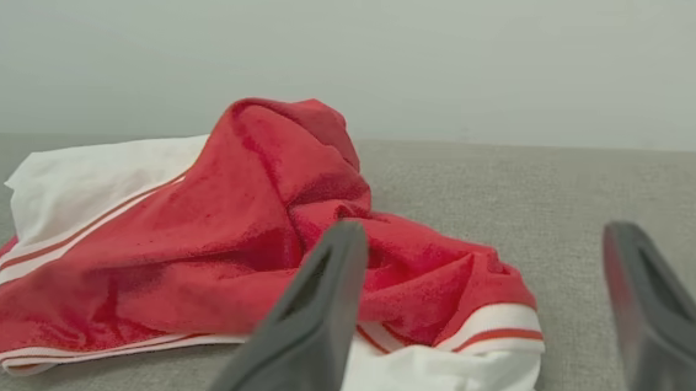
Question: Relative to the camera, is the spot at pixel 606,23 nearer than the spot at pixel 209,160?
Answer: Nope.

Question: whats closer to the camera the garment located at 210,248 or the spot at pixel 672,197
Answer: The garment located at 210,248.

Question: What depth does the camera see the spot at pixel 461,287 at in centimeters? Roughly is fine.
Answer: 24 centimetres.

Question: How far is the spot at pixel 544,268 from me, looking through this camera in centimeters? Roughly is fine.
Answer: 31 centimetres.

Question: How far back from the lens is the spot at pixel 528,185 in centimeters? Roughly is fine.
Answer: 41 centimetres.

Question: What depth does the camera see the spot at pixel 160,279 at in centimeters? Roughly is fine.
Answer: 30 centimetres.

